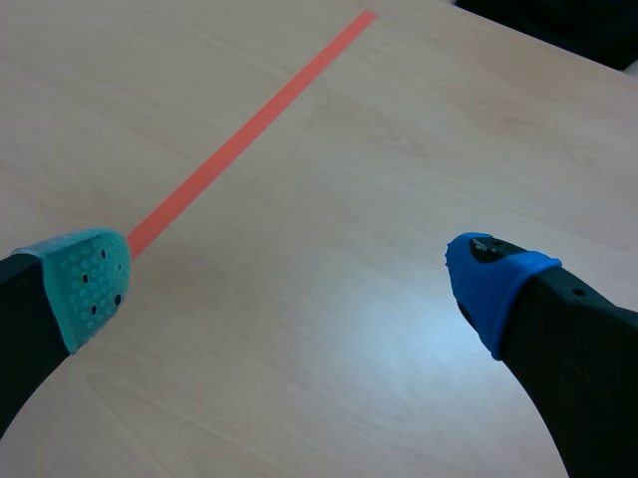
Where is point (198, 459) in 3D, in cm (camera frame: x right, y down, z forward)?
(-8.2, 14.4, 25.0)

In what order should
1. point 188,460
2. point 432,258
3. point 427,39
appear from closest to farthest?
point 188,460 < point 432,258 < point 427,39

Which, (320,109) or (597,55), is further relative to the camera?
(597,55)

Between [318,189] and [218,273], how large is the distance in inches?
4.82

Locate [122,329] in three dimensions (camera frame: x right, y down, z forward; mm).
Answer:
(-150, 68, 286)

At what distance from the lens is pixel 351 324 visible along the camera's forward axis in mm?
308

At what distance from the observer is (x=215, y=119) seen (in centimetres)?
40.4

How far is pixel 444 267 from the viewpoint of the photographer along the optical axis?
344mm

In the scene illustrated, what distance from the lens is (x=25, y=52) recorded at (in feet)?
1.395

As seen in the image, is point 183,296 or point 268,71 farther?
point 268,71

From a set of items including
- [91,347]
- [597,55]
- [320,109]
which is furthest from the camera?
[597,55]

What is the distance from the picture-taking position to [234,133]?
0.396 meters

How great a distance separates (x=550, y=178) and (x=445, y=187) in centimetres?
12.4

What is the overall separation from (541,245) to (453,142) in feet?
0.464

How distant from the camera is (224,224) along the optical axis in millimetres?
341

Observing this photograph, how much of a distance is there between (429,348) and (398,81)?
32.1cm

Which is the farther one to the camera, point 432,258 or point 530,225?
point 530,225

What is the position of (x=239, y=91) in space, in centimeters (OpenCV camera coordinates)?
(-9.5, -16.2, 43.0)

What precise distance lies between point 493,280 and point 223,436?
9.20 inches

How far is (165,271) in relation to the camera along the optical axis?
31.3 centimetres

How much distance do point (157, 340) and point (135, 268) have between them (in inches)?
2.51

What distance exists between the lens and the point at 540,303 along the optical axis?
7.8 centimetres

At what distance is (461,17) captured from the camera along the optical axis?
1.838 ft
